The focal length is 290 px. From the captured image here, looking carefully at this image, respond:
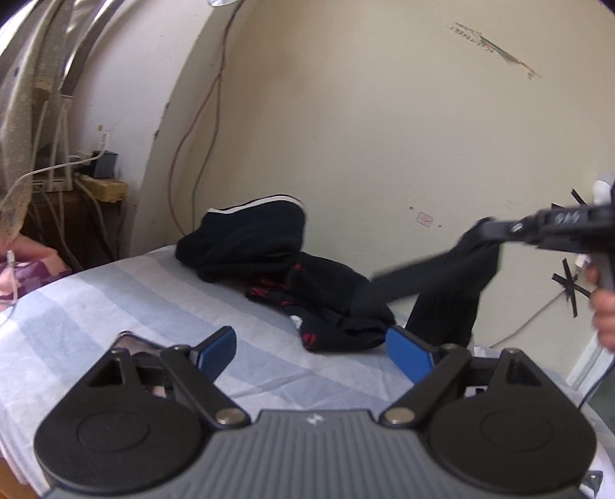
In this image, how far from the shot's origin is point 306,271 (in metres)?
0.416

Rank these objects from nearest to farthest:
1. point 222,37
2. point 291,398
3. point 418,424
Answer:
point 418,424 → point 291,398 → point 222,37

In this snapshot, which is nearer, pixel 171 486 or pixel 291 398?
pixel 171 486

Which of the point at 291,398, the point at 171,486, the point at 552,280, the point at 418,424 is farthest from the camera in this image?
the point at 552,280

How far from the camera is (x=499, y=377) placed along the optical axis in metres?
0.069

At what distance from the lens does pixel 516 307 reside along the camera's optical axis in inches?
22.66

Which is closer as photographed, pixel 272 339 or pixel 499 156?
pixel 272 339

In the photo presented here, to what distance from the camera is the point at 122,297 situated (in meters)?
0.277

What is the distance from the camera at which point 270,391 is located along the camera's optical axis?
248 mm

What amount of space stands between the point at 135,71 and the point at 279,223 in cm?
50.5

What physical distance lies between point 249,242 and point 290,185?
0.259m

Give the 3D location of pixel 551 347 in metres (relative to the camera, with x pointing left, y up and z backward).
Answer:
(-0.677, -0.235, -0.576)

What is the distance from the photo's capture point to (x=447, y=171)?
1.793 ft

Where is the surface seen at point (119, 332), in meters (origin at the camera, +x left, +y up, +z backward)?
(0.181, -0.063, -0.218)

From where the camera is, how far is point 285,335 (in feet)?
1.152

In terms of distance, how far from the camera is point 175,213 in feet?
2.129

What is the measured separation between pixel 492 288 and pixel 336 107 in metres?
0.545

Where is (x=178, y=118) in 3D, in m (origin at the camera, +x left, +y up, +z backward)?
(0.291, 0.320, -0.512)

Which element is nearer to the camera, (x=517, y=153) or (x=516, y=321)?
(x=517, y=153)

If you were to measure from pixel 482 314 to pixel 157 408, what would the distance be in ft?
2.293

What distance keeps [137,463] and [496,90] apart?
2.597 feet

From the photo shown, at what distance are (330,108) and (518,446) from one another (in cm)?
64.2

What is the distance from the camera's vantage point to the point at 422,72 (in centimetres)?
50.5
